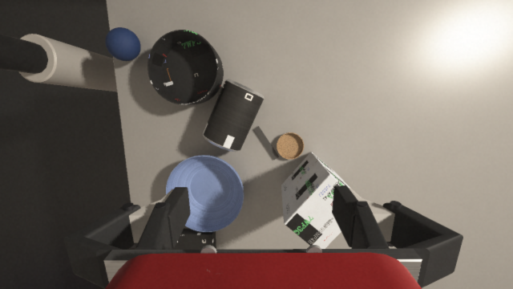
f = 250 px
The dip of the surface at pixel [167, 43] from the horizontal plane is 88°.
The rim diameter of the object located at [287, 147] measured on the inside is 48mm.
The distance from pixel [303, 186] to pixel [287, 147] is 126mm.
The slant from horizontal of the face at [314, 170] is 90°.
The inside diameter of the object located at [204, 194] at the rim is 145mm.
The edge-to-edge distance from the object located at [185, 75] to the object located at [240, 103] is 11mm.
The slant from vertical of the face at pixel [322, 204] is 90°.
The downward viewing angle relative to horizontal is 81°.
